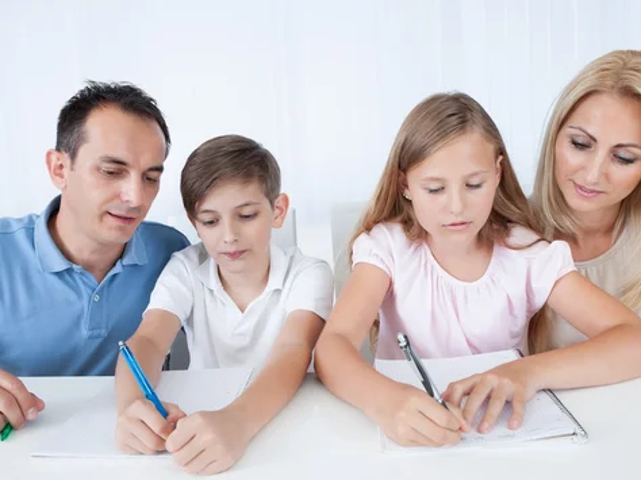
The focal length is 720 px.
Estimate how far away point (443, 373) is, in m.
0.951
